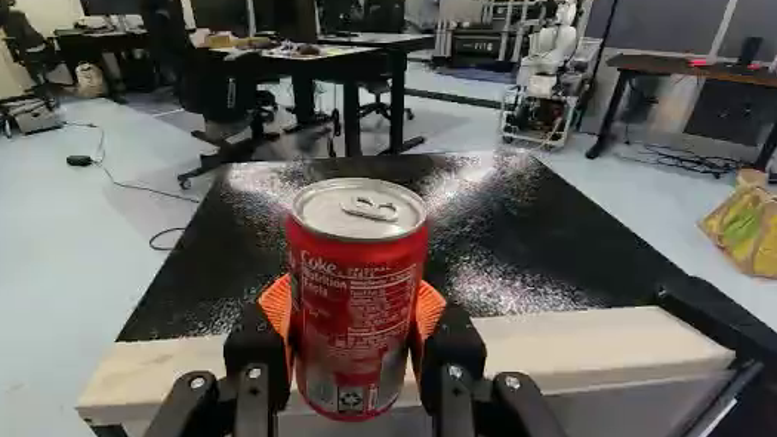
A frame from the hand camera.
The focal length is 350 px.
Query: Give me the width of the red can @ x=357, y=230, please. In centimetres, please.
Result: Approximately 5.3 centimetres.
